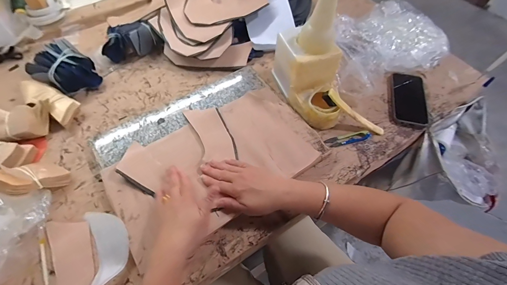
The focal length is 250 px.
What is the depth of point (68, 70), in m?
0.55
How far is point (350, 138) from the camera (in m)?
0.55
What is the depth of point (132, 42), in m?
0.62
